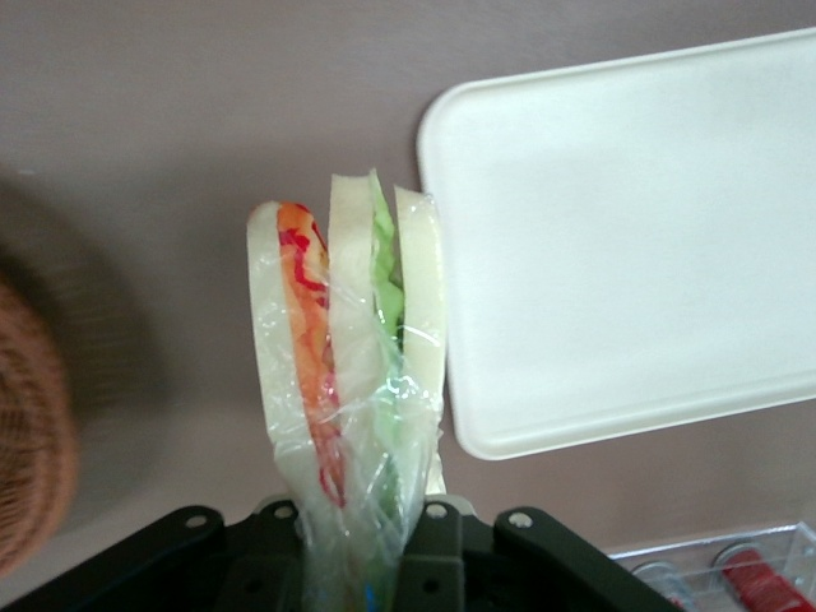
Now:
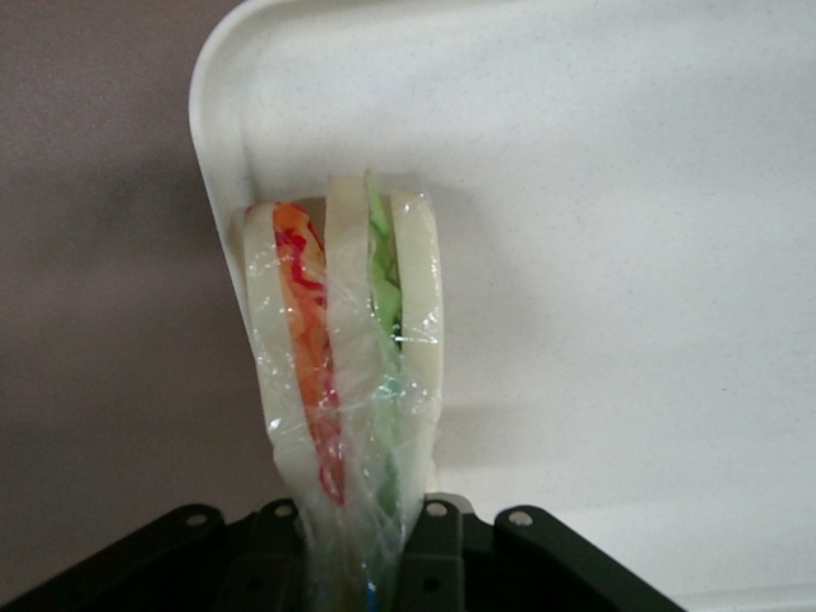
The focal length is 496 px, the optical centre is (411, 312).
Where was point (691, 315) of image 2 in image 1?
[650, 236]
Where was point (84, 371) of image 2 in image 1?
hidden
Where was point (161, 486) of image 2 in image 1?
hidden
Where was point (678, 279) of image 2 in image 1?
[644, 217]
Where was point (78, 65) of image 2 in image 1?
[351, 111]
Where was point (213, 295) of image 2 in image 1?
hidden
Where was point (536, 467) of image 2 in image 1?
[570, 325]
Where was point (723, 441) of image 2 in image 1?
[667, 306]
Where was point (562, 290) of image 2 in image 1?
[587, 224]
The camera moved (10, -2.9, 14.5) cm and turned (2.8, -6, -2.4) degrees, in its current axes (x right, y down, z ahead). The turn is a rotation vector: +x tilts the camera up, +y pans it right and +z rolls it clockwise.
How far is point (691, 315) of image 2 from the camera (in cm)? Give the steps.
In image 1: (650, 236)
Lens distortion: small
With the camera's turn undone = (650, 236) rotated by (-2.8, 6, 2.4) degrees = (719, 269)
Parallax in y = 269 - 315 = -46 px
Pixels from centre = 269 - 312 = -43 px
Depth = (focal length * move down - pixels from centre * move ahead) / parallax = (496 * (-2.9) - (-43) * 14.5) / (-46) = (-1438.4 - (-623.5)) / (-46) = -814.9 / (-46) = 17.7 cm
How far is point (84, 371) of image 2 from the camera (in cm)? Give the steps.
In image 1: hidden, so can't triangulate
Depth: about 18.4 cm
